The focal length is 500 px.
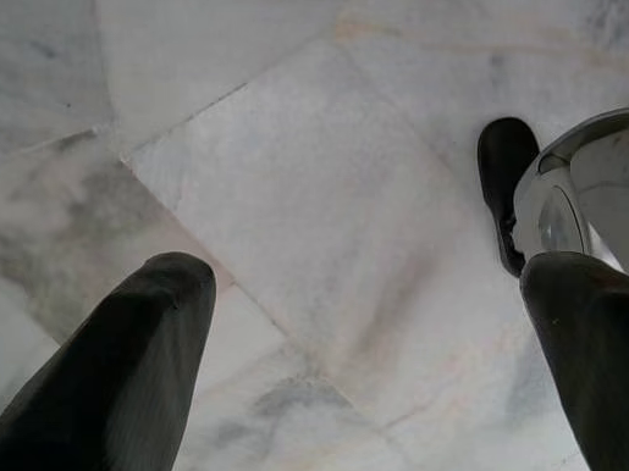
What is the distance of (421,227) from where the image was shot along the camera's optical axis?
0.633m

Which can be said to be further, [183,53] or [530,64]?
[183,53]

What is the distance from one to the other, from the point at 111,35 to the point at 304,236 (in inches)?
14.39

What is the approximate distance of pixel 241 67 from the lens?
0.636 meters

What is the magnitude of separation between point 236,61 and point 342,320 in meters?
0.368

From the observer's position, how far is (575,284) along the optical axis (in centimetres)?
8.2

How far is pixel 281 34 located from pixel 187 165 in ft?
0.694

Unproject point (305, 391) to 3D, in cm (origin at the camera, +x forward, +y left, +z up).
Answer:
(72.2, 1.1, -22.6)

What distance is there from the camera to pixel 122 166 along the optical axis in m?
0.705

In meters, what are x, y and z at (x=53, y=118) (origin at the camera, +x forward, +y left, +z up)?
(0.715, 0.366, 0.164)

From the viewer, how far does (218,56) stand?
640mm

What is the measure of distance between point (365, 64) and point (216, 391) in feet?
1.684

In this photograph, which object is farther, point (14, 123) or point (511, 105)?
point (14, 123)

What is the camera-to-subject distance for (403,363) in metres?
0.680

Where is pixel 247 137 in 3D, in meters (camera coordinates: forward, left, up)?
(0.654, 0.087, 0.128)

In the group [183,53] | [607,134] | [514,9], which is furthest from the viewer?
[183,53]

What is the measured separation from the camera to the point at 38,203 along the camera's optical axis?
2.468ft

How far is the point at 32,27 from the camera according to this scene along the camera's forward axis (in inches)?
27.21

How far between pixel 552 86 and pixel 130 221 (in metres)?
0.584

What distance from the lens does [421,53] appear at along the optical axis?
587 mm

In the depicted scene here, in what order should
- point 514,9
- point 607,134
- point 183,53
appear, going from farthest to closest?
1. point 183,53
2. point 514,9
3. point 607,134

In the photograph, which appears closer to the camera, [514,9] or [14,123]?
[514,9]

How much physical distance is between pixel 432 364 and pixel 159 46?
55.7 cm
